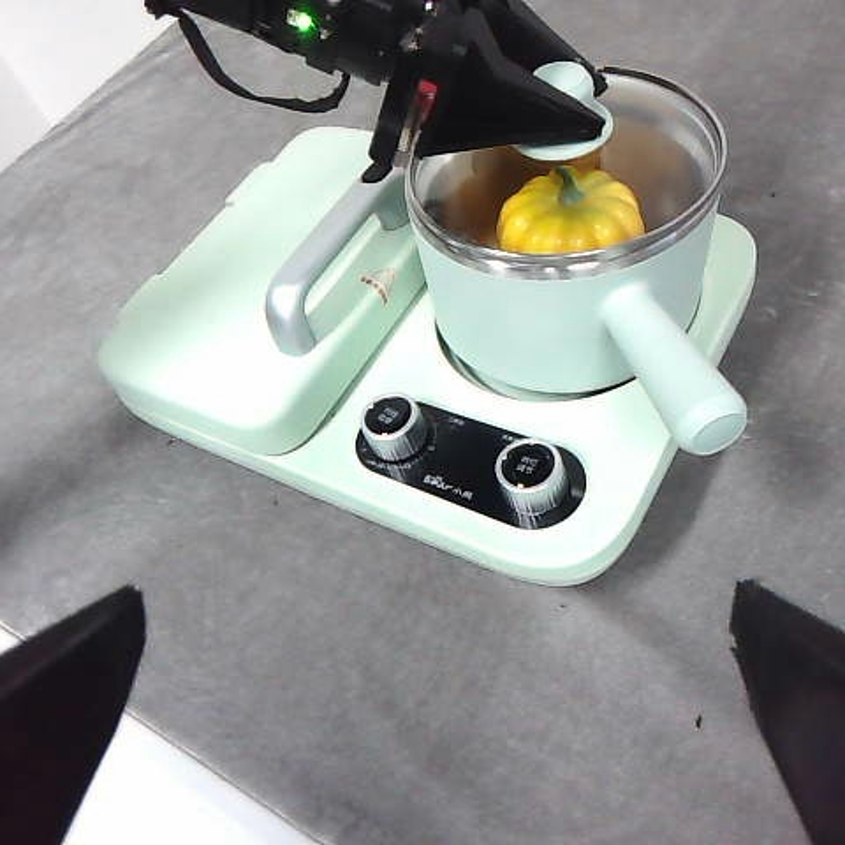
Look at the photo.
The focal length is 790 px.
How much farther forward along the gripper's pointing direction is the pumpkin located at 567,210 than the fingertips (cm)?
Approximately 33.1 centimeters
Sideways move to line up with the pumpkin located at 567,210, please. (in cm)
Right: 7.0 centimeters
